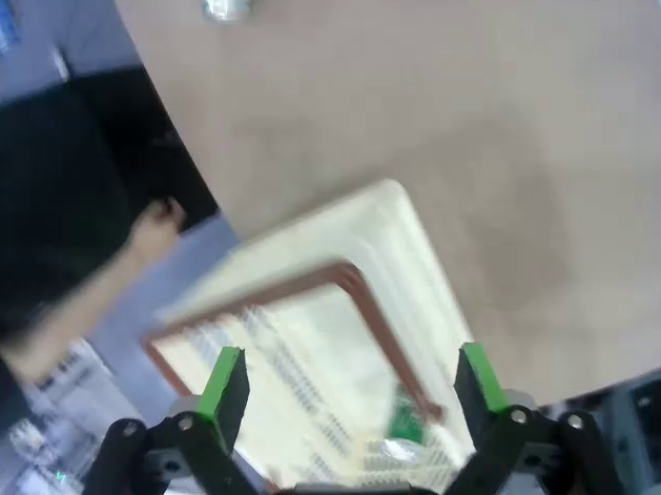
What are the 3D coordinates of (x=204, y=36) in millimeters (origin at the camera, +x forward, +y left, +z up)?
(390, 150, 252)

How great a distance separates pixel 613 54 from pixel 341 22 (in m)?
0.282

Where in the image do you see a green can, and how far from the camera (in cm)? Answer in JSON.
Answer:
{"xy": [404, 418], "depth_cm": 40.7}

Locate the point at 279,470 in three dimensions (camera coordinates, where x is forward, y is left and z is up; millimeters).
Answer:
(413, 64, -275)

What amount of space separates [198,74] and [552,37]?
0.397 m

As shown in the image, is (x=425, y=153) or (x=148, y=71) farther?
(x=148, y=71)

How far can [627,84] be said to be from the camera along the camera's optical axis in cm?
27.3

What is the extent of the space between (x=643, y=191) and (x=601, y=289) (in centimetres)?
12.7

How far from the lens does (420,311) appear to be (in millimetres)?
318

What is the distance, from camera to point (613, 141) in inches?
11.93

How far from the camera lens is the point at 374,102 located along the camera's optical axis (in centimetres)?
37.1

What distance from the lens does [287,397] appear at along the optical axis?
48.3cm

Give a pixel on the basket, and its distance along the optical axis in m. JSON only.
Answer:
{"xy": [353, 280], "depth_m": 0.229}

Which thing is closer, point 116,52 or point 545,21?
point 545,21

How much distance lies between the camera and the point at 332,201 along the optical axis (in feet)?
1.425

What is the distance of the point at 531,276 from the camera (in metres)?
0.395

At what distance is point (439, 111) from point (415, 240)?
0.439 feet

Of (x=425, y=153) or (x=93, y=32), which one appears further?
(x=93, y=32)

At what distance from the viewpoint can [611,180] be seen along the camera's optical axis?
320mm
